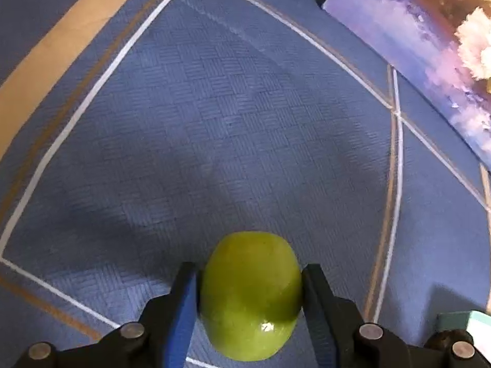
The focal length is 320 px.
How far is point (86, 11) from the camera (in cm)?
14.5
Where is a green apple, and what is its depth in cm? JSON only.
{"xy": [251, 279], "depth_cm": 10.3}
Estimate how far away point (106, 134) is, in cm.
13.4
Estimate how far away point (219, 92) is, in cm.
17.0
